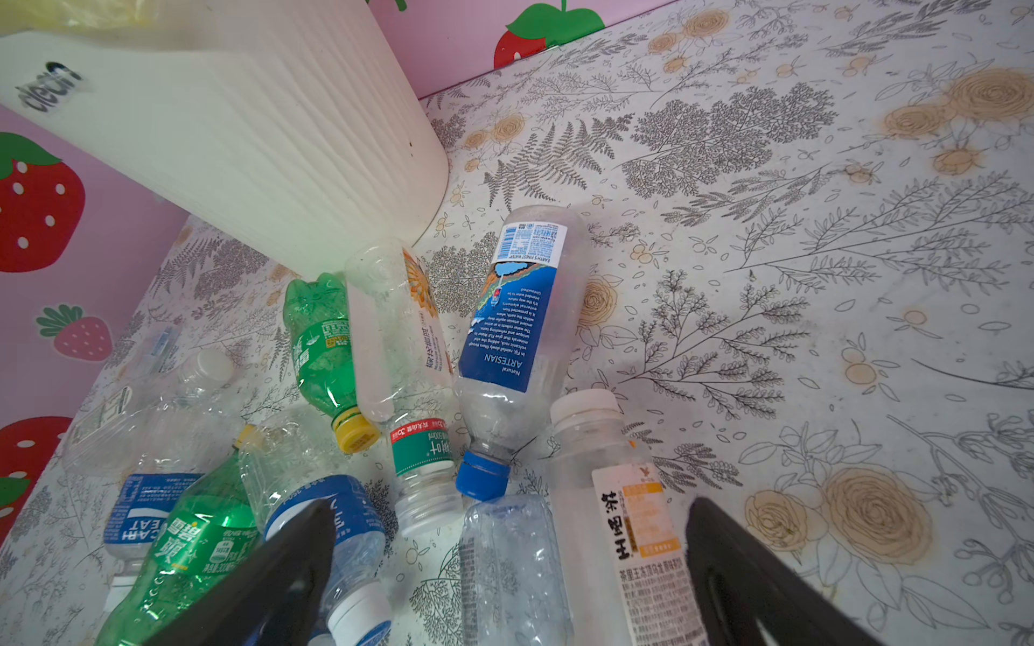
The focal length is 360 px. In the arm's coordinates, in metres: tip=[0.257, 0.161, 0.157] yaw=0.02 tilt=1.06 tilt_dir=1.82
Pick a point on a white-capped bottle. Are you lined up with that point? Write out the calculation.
White-capped bottle: at (615, 504)
Where the gripper would land if lowered vertically: (583, 533)
Gap right in the image ≈ 0.017 m
Gap up in the image ≈ 0.011 m
Image right, in the arm's axes = (cos(yaw), sin(yaw)) = (cos(0.02), sin(0.02)) = (1.000, 0.020)
Image up, in the arm's axes = (-sin(yaw), cos(yaw)) = (-0.020, 1.000)
Move = gap right × image right + gap up × image up = 0.017 × (1.000, 0.020) + 0.011 × (-0.020, 1.000) = (0.017, 0.011) m
Target = tip + move = (0.257, 0.161) + (0.017, 0.011) = (0.274, 0.172) m
Length of the move = √(0.017² + 0.011²) = 0.02025 m
Lined up (within 0.02 m)? 0.02025 ≥ 0.02, so no
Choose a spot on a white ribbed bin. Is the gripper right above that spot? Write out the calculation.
White ribbed bin: at (252, 139)
Where the gripper would land if lowered vertically: (583, 533)
Gap right in the image ≈ -0.181 m
Gap up in the image ≈ 0.223 m
Image right, in the arm's axes = (cos(yaw), sin(yaw)) = (cos(0.02), sin(0.02)) = (1.000, 0.020)
Image up, in the arm's axes = (-sin(yaw), cos(yaw)) = (-0.020, 1.000)
Move = gap right × image right + gap up × image up = -0.181 × (1.000, 0.020) + 0.223 × (-0.020, 1.000) = (-0.185, 0.219) m
Target = tip + move = (0.257, 0.161) + (-0.185, 0.219) = (0.072, 0.380) m
Length of the move = √((-0.185)² + 0.219²) = 0.287 m
Lined up (within 0.02 m)? 0.287 ≥ 0.02, so no
